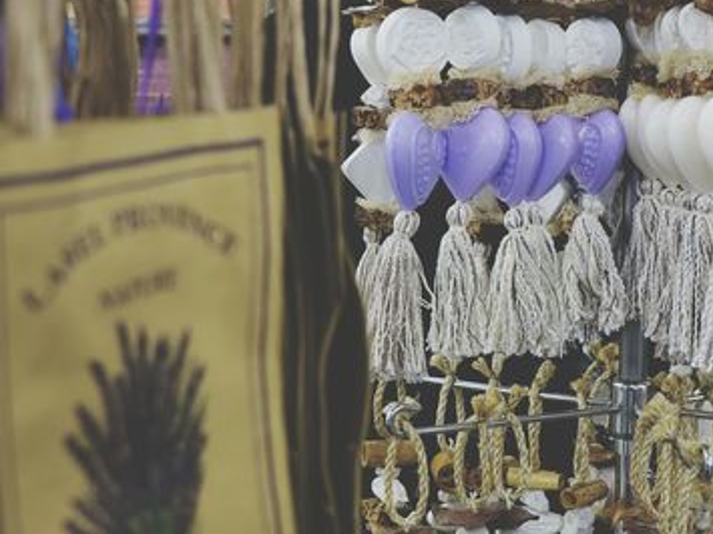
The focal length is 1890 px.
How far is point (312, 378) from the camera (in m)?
0.84
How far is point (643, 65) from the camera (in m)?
1.37
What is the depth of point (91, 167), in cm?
74.3
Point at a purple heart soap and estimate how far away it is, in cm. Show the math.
Location: (414, 159)
Endpoints: (412, 113), (414, 209)
Size in the image = sqrt((414 - 412)^2 + (209 - 113)^2) = 96 px
Actual size ≈ 6.4 cm
Depth = focal length * actual size / size in the image = 1890 * 6.4 / 96 = 126.0 cm
